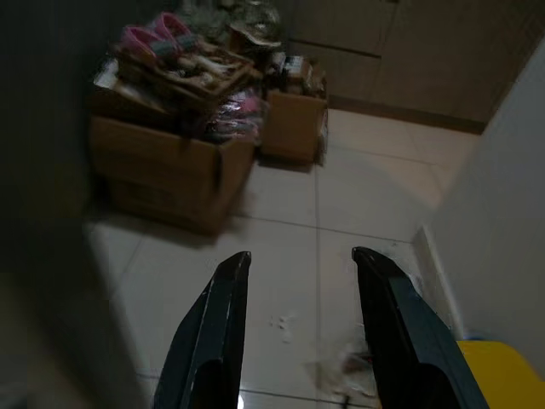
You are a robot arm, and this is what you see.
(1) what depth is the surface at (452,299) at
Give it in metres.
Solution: 0.948 metres
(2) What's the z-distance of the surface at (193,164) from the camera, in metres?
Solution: 0.925 metres
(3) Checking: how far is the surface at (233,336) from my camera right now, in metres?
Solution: 0.079 metres
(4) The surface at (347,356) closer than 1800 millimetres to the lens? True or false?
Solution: true
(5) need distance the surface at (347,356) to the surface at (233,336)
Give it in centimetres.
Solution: 90.8 centimetres
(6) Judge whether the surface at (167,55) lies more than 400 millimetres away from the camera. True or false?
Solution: true
